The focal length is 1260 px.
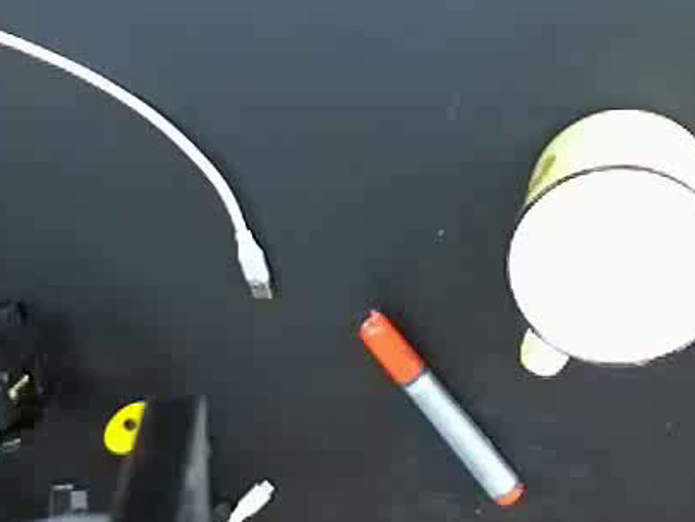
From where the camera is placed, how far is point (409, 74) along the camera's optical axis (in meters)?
0.612

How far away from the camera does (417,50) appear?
60.6cm

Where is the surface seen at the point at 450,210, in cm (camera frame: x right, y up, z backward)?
(5.2, 2.5, -63.9)

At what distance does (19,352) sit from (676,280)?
34.5cm

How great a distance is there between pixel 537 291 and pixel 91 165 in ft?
0.843

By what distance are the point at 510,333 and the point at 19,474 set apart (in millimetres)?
327

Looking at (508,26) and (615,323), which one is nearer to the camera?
(615,323)

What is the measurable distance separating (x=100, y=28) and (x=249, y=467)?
0.886 ft

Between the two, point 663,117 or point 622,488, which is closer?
point 663,117

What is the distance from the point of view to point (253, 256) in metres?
0.666

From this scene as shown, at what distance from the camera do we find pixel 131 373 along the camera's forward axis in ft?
2.381

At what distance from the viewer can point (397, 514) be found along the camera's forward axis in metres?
0.734

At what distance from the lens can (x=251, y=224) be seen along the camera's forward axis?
666 millimetres

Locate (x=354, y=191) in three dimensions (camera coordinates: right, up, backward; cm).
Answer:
(0.3, 3.5, -64.6)

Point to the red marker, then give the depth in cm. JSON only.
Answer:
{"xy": [459, 426], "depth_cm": 67.7}

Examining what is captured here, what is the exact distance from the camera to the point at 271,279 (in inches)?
26.70

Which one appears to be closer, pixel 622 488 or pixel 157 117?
pixel 157 117

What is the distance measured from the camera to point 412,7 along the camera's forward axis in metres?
0.597
